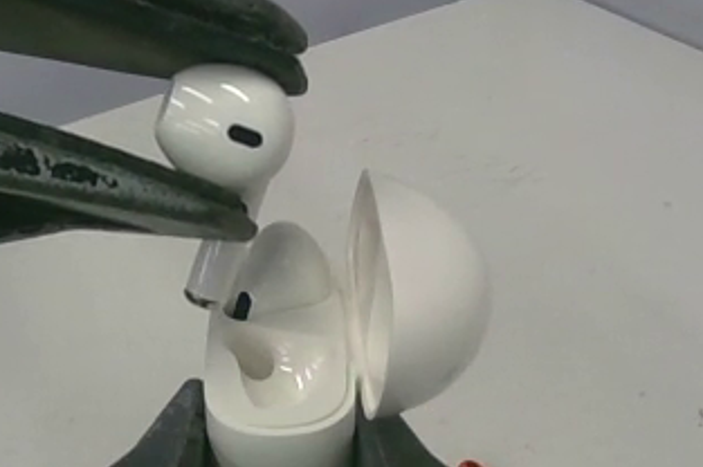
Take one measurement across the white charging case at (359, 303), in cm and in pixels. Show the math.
Real size: about 4.5 cm
Endpoints: (216, 462), (444, 211)
Size in pixels = sqrt((444 - 216)^2 + (462 - 211)^2) = 339 px
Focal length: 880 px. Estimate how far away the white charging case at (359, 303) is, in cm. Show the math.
Depth = focal length * real size / size in pixels = 880 * 4.5 / 339 = 11.7 cm
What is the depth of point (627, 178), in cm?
56.8
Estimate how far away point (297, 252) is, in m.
0.132
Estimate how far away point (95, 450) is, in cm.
43.2
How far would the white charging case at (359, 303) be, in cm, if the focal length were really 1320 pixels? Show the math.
Depth = focal length * real size / size in pixels = 1320 * 4.5 / 339 = 17.5 cm
